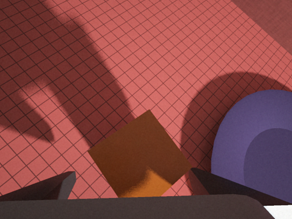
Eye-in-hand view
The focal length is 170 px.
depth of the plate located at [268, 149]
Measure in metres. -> 0.166 metres, roughly.
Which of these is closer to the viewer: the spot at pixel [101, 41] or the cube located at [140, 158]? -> The cube located at [140, 158] sits closer.
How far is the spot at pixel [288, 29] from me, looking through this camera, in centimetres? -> That's 42.3 centimetres.
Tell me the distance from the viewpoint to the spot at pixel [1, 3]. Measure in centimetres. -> 16.4 centimetres or so.
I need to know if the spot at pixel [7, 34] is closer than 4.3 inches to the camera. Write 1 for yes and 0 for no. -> 0
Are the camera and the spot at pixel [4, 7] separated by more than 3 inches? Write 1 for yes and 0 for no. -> 1
